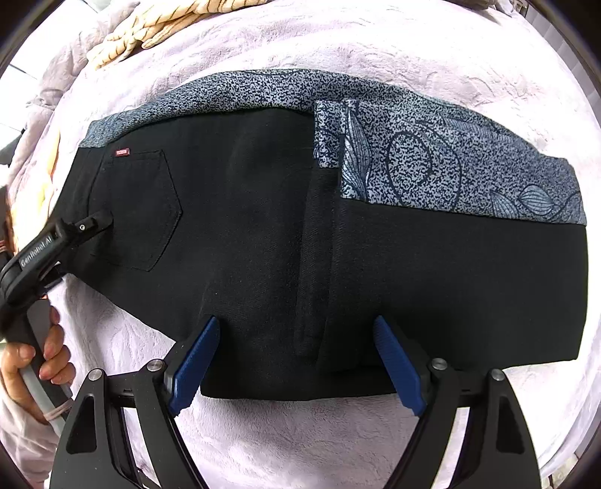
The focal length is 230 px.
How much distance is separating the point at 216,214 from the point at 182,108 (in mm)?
96

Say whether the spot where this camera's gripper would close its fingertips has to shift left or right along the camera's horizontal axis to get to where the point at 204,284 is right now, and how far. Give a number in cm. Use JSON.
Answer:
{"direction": "left", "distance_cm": 5.6}

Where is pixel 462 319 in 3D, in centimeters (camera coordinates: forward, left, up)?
(9.7, -9.0, -3.5)

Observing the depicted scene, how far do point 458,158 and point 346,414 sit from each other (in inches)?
6.38

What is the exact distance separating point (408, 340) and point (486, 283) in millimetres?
68

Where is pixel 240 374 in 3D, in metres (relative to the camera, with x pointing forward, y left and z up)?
(0.113, 0.031, -0.066)

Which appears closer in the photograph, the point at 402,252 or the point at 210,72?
the point at 402,252

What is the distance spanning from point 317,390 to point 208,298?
80mm

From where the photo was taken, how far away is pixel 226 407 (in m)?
0.12

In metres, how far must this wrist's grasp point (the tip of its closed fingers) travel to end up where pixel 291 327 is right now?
0.01

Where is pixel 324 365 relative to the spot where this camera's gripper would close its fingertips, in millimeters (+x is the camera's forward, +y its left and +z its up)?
(-24, -13, -19)

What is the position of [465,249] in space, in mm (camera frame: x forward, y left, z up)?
(101, -94, 3)

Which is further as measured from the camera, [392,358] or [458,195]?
[458,195]

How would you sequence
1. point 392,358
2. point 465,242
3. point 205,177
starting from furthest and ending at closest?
point 205,177, point 465,242, point 392,358

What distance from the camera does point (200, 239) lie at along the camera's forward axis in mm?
136

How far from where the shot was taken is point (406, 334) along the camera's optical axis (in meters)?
0.10

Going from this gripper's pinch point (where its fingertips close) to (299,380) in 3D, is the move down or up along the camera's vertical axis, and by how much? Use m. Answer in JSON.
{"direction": "down", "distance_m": 0.030}

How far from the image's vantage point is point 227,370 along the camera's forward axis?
0.11 metres

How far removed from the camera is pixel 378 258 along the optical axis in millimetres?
105

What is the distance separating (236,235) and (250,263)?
0.02 m

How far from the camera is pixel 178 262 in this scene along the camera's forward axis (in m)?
0.14

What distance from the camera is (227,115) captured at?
13.4 cm

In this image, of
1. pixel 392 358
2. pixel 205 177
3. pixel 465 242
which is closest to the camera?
pixel 392 358

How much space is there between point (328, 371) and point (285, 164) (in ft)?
0.37

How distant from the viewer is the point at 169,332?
0.437 ft

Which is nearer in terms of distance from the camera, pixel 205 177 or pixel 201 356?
pixel 201 356

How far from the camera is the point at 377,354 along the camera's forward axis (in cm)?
10.3
